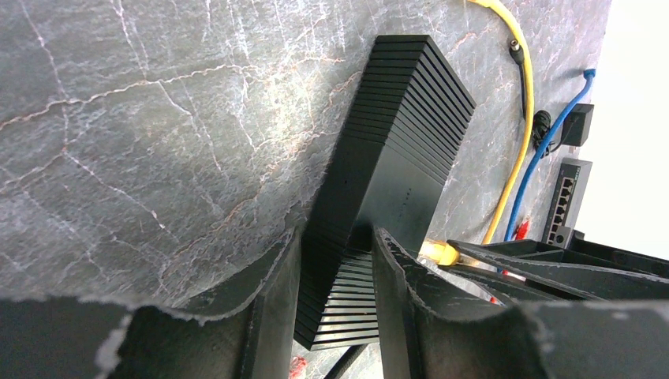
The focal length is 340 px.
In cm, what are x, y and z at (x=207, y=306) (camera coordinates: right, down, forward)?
(-2.7, 2.3, 6.8)

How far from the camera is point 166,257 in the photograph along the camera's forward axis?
0.374 feet

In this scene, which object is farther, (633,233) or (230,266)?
(633,233)

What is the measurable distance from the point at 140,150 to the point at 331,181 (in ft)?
0.248

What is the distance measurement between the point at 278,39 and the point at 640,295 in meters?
0.216

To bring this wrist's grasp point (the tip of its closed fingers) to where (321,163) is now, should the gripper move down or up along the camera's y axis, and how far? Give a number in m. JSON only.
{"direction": "up", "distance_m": 0.031}

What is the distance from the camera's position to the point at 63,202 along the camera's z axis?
0.090 m

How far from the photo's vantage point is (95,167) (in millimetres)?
93

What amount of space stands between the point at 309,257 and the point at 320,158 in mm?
44

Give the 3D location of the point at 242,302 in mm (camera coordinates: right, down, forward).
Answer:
(-21, 23, 72)

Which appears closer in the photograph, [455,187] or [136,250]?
[136,250]

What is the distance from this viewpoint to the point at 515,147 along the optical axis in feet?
1.115

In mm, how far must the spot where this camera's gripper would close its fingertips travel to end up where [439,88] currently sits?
84

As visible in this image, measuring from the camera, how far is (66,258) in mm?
94

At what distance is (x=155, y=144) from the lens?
0.103 meters

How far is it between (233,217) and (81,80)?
63 millimetres

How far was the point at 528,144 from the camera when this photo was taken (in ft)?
1.200

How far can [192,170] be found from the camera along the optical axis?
0.371ft

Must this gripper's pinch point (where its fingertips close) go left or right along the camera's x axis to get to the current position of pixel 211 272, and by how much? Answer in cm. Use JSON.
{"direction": "left", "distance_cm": 4.6}

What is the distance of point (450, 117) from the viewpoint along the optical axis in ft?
0.579

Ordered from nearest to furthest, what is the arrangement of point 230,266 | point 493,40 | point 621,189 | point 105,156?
point 105,156 → point 230,266 → point 493,40 → point 621,189

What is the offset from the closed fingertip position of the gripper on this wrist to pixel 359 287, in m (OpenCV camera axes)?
(0.011, 0.025, 0.005)

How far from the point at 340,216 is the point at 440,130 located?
0.071 meters

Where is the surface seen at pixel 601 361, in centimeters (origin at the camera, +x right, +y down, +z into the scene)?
(2.3, 1.5, 3.0)

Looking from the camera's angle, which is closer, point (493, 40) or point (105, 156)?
point (105, 156)

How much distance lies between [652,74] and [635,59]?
33 millimetres

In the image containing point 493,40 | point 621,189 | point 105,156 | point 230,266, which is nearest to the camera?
point 105,156
